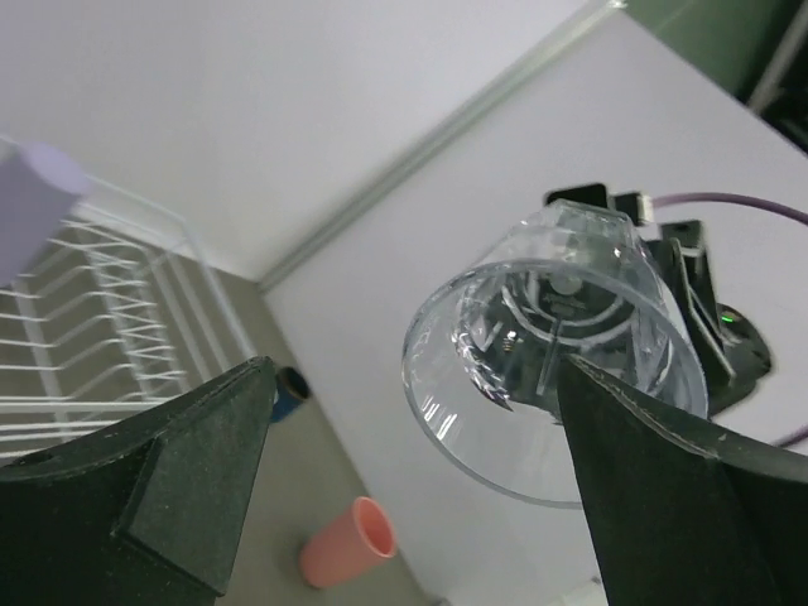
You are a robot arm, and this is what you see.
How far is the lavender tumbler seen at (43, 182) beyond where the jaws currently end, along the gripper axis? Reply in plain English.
The gripper's remaining advance to be level with the lavender tumbler seen at (43, 182) is 26.7 cm.

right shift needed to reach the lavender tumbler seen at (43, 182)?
no

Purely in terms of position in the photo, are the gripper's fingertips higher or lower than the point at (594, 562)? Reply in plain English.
In the photo, the gripper's fingertips appear higher than the point at (594, 562).

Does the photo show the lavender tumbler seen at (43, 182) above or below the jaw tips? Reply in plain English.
The lavender tumbler seen at (43, 182) appears above the jaw tips in the photo.

